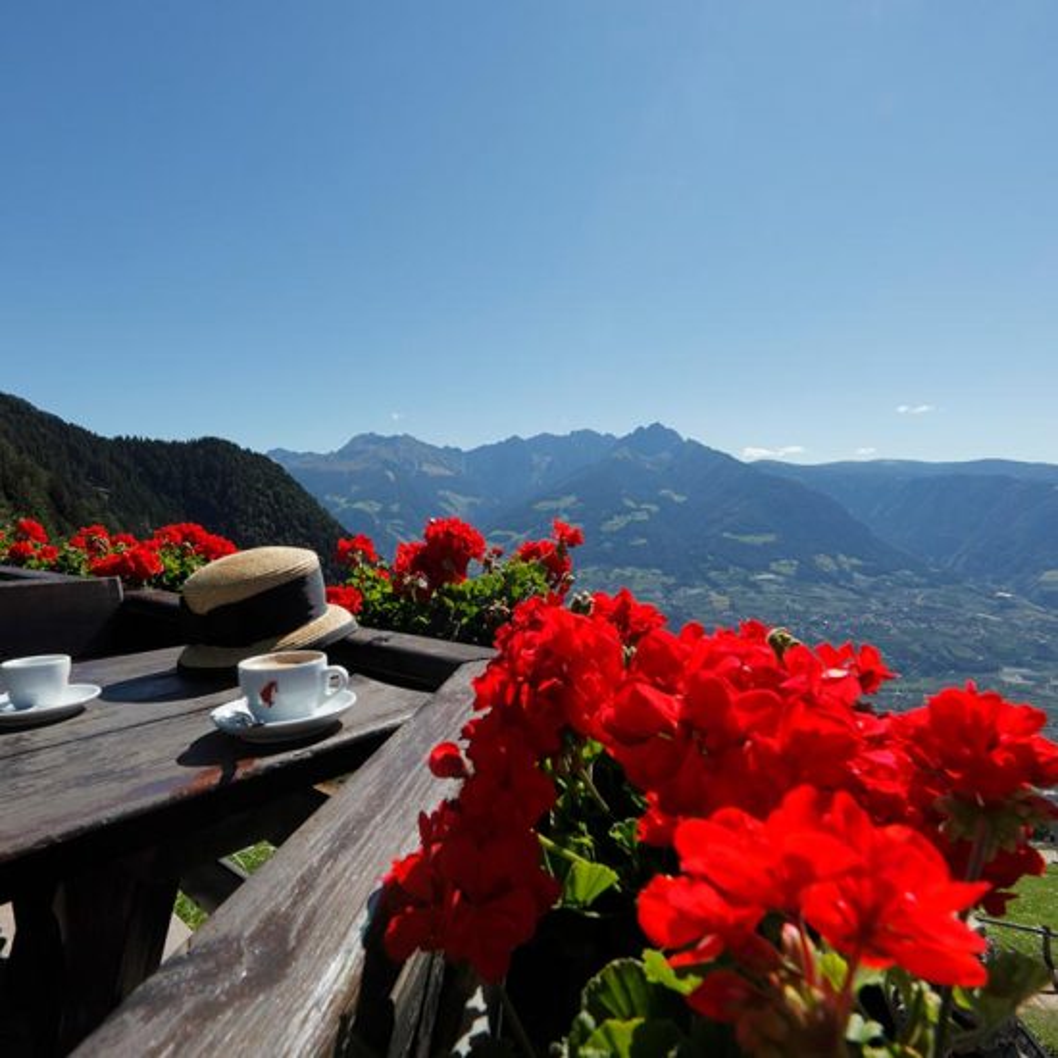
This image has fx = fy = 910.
Prompt: What is the direct line distance between the white saucer at (279, 728) and the hat brim at (285, 641) in cm?
Response: About 29.4 centimeters

Prompt: What is the direct line distance between the espresso cup with coffee at (289, 683) and the spot at (262, 780) in cm?
Response: About 10.5 centimeters

Prompt: What is the direct line distance between the spot at (258, 712) and the straw hat at (256, 608) in cm?
Response: About 27.1 centimeters

